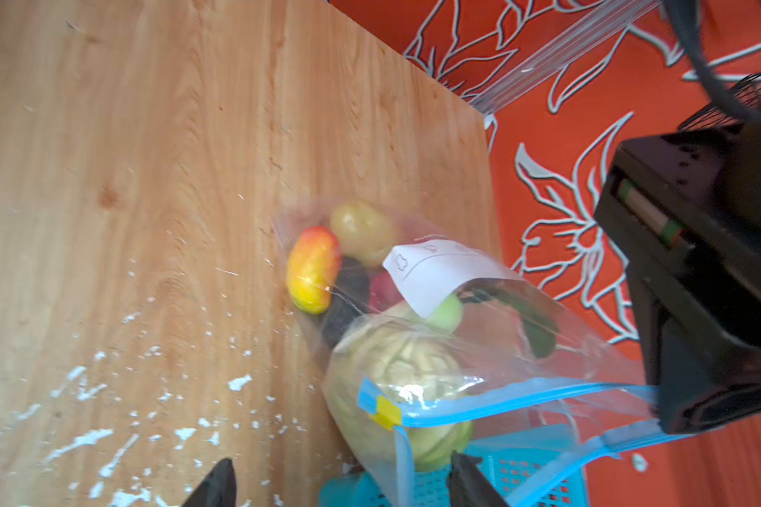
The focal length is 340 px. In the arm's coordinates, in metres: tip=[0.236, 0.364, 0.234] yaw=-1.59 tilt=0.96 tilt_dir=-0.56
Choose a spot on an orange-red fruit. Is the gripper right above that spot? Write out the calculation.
Orange-red fruit: pixel (313, 268)
Spot straight below the gripper: (170, 426)
Offset right in the image ≈ 0.092 m
Offset up in the image ≈ 0.124 m
Image right, in the arm's axes = (cos(yaw), sin(yaw)) = (cos(-1.59), sin(-1.59)) = (-0.019, -1.000)
Image up, in the arm's axes = (-sin(yaw), cos(yaw)) = (1.000, -0.019)
Move = offset right × image right + offset up × image up = 0.092 × (-0.019, -1.000) + 0.124 × (1.000, -0.019) = (0.122, -0.094) m
Goal = tip + move = (0.236, 0.364) + (0.122, -0.094) = (0.358, 0.270) m
Distance to move = √(0.122² + (-0.094)²) = 0.154 m
Lined up (within 0.02 m)? 0.154 ≥ 0.02, so no
